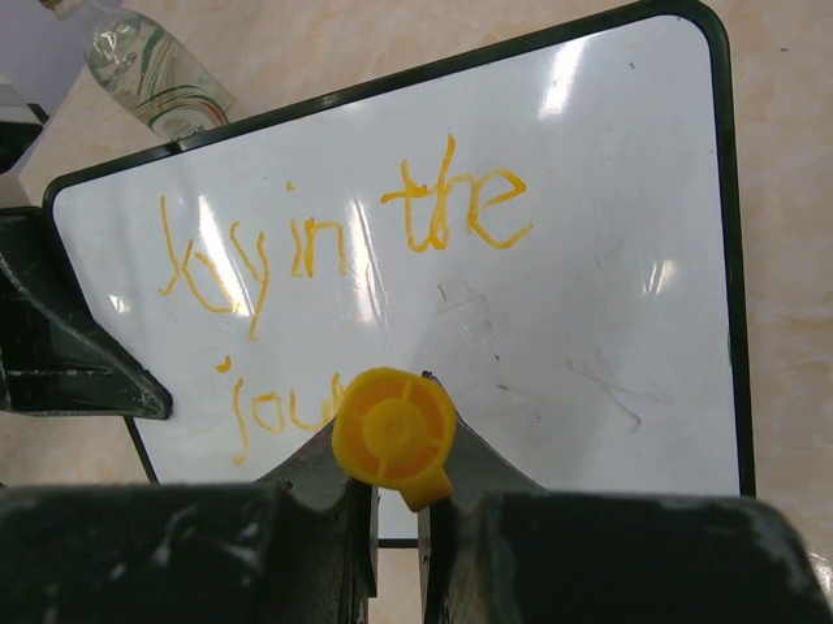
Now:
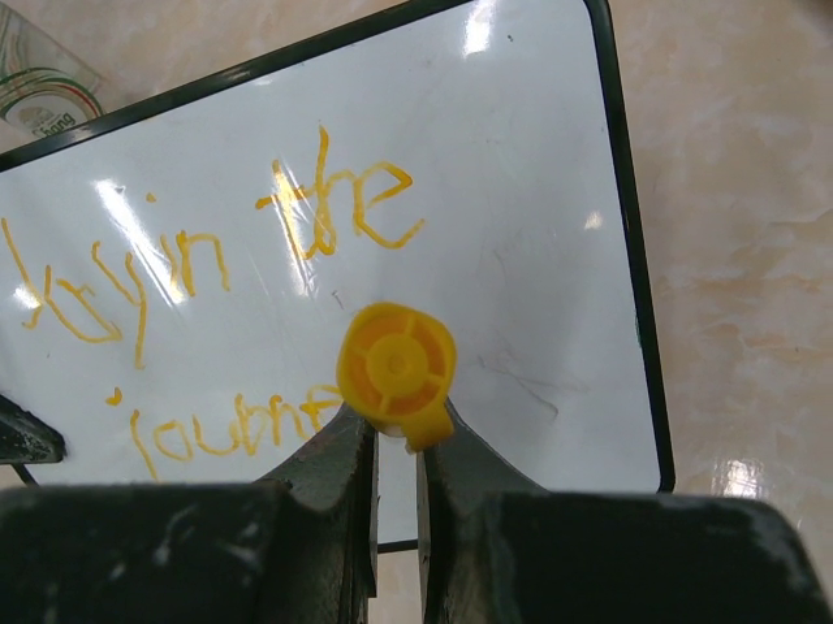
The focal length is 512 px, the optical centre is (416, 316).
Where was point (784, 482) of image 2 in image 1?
out of view
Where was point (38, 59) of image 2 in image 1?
[187, 78]
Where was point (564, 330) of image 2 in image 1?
[654, 340]
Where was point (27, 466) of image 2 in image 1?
[137, 420]
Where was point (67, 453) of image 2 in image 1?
[173, 412]
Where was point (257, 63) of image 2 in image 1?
[401, 76]
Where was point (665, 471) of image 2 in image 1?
[746, 493]
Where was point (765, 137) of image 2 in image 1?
out of view
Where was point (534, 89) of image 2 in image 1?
[648, 111]
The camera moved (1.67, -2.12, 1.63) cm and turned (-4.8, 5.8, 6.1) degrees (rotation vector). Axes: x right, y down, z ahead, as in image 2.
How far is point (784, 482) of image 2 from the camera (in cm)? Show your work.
Match in image 1: out of view, so can't triangulate
Estimated depth ≈ 21.6 cm
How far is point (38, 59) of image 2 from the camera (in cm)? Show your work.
Match in image 1: (187, 78)
Lens distortion: small
Without the rotation = (187, 78) rotated by (4.8, -5.8, -6.1) degrees = (80, 40)
Parallax in x = 80 - 38 = 42 px
Pixels from centre = 80 - 416 = -336 px
Depth = (focal length · move right - pixels from centre · move ahead) / parallax = (512 · 1.67 - (-336) · 1.63) / 42 = (855.04 - (-547.68)) / 42 = 1402.72 / 42 = 33.4 cm
